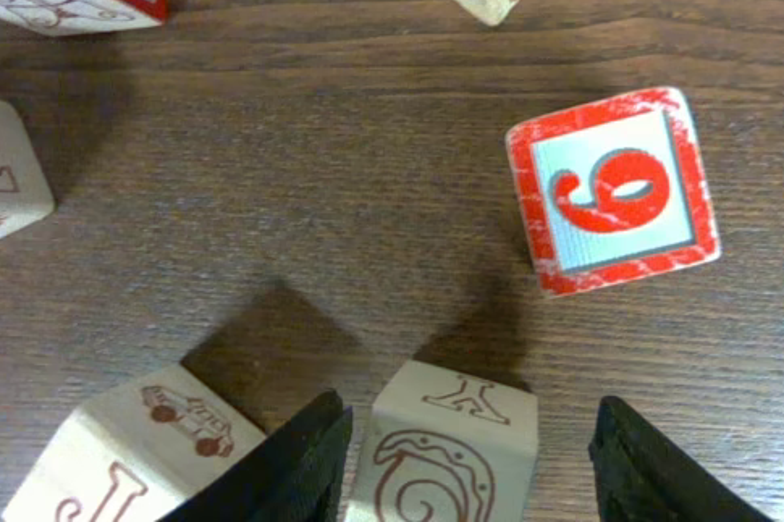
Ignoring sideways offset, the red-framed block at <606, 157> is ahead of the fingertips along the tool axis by 1.1 centimetres.
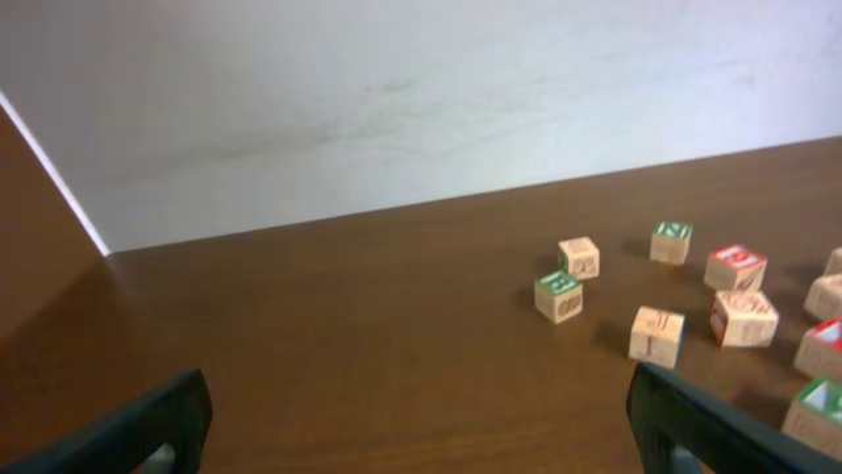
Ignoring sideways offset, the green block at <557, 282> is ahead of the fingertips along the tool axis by 25.4 centimetres.
